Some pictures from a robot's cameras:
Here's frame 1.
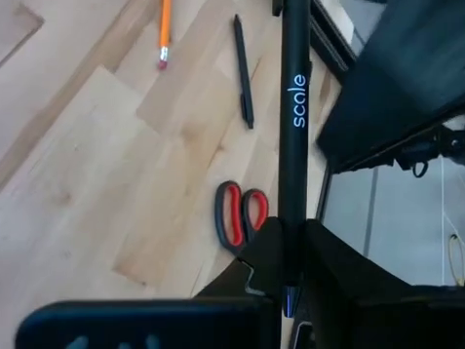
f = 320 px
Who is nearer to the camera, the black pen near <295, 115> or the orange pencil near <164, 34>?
black pen
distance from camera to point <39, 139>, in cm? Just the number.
23.4
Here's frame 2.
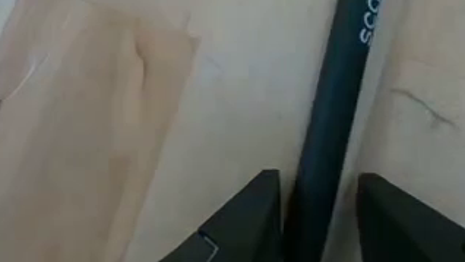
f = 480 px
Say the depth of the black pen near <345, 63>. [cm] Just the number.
9.6
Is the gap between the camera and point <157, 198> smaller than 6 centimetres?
No.
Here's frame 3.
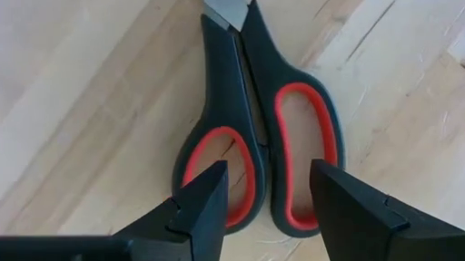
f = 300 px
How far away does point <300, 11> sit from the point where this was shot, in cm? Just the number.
12.6
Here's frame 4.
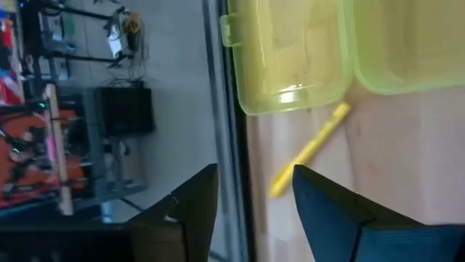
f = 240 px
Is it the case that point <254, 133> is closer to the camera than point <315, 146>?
No.
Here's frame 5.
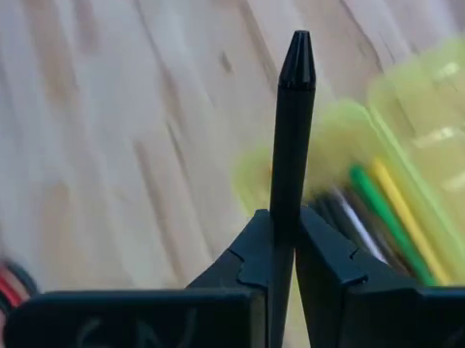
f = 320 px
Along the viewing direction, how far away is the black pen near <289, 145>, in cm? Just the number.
8.5
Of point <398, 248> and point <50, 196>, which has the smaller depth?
point <398, 248>
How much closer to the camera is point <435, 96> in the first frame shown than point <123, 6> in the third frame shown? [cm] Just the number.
3.5
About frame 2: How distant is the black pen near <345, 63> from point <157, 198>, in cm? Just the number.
4.7
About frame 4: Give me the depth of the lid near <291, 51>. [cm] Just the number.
25.0
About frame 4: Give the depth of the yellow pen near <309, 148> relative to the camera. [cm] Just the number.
24.2
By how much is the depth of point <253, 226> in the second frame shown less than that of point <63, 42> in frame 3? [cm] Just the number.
4.4
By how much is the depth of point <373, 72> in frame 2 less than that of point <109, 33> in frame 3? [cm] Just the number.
2.2
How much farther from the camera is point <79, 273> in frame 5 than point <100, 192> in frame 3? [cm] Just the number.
22.4
